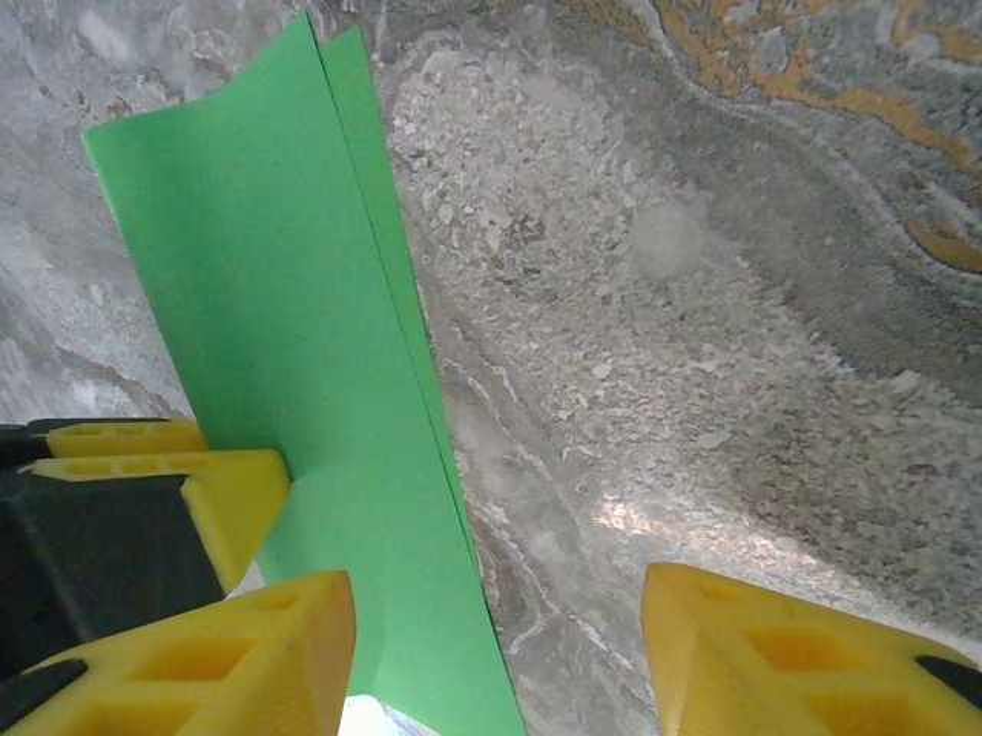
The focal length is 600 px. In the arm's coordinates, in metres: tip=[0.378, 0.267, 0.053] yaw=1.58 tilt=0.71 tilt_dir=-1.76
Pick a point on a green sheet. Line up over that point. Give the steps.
Green sheet: pixel (287, 313)
Spot straight below the gripper: (611, 503)
Offset right in the image ≈ -0.096 m
Offset up in the image ≈ 0.028 m
Image right, in the arm's axes = (cos(yaw), sin(yaw)) = (cos(1.58), sin(1.58)) = (-0.009, 1.000)
Image up, in the arm's axes = (-sin(yaw), cos(yaw)) = (-1.000, -0.009)
Move = offset right * image right + offset up * image up = -0.096 * (-0.009, 1.000) + 0.028 * (-1.000, -0.009) = (-0.027, -0.096) m
Goal = tip + move = (0.378, 0.267) + (-0.027, -0.096) = (0.351, 0.171) m
Length of the move = sqrt((-0.027)^2 + (-0.096)^2) = 0.100 m
Lined up to begin with (within 0.02 m)? 0.100 >= 0.02, so no
